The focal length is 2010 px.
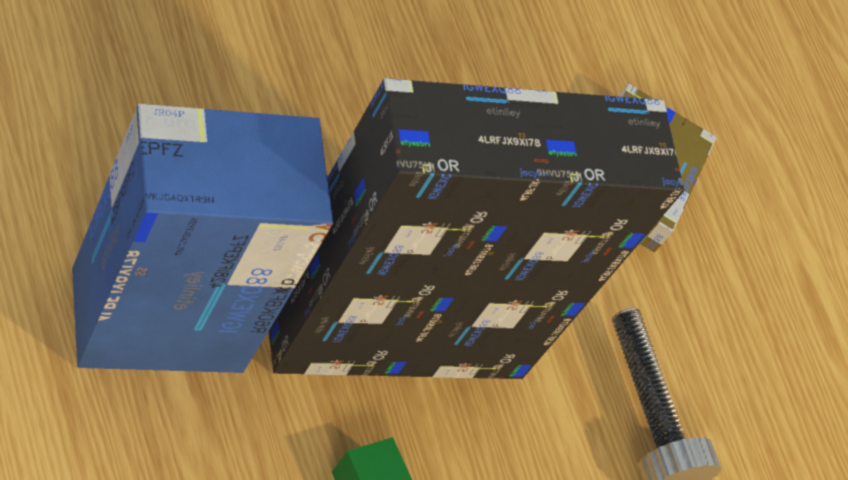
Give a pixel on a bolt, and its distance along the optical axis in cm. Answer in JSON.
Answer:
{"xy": [661, 410], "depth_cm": 124.6}

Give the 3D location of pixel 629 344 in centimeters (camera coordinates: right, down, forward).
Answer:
(13.0, 6.6, 126.5)

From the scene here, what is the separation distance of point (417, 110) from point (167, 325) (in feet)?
0.665

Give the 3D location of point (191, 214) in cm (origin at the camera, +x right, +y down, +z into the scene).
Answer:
(-11.8, -1.3, 102.2)

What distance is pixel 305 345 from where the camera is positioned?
3.846ft

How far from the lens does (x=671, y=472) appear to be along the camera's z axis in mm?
1214

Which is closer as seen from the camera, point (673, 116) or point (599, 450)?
point (599, 450)

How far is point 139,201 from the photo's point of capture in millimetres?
1029

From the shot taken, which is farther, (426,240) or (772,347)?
(772,347)

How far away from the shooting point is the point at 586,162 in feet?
3.466

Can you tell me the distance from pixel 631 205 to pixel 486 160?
9.3 centimetres

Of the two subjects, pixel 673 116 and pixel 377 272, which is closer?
pixel 377 272

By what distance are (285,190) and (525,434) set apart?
0.276 m

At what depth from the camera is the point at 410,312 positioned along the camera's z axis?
1153 millimetres

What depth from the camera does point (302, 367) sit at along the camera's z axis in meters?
1.198

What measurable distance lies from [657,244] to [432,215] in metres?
0.319

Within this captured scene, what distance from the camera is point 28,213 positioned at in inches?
47.19

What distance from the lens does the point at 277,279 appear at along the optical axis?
3.593 feet
